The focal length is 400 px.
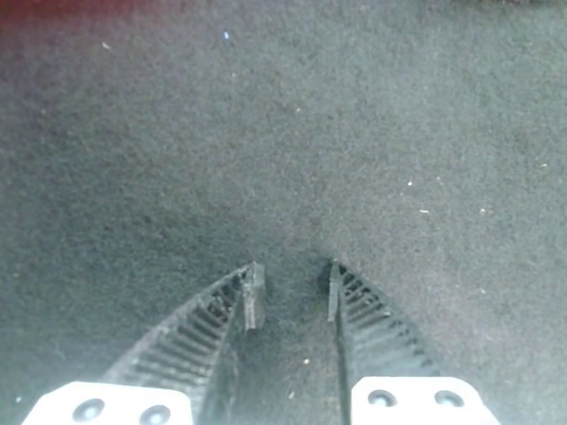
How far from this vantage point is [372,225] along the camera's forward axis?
13.6 centimetres

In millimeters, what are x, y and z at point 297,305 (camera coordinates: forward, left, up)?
(132, -1, -31)

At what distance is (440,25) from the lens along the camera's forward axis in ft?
0.47

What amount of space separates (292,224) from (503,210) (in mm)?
75

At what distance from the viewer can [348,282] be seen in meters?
0.12

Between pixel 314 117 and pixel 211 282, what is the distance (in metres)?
0.07

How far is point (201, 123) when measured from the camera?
0.430ft

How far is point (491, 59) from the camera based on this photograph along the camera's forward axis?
14.4 centimetres

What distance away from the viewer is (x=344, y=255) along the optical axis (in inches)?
5.30

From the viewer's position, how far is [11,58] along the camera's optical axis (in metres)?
0.12

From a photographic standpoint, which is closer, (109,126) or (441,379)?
(441,379)

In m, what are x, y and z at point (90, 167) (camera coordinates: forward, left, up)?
(0.126, 0.064, 0.014)

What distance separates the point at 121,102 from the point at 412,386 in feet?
0.38

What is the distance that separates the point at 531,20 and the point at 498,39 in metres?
0.01

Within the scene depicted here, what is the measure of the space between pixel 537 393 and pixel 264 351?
0.318ft

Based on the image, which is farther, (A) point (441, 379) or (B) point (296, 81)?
(B) point (296, 81)

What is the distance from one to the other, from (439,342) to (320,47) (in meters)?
0.11

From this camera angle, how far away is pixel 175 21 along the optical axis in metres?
0.13

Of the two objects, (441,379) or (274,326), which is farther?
(274,326)

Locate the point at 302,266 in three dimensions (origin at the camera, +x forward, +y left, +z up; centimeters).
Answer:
(13.3, -0.3, -1.8)

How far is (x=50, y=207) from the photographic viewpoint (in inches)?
4.89
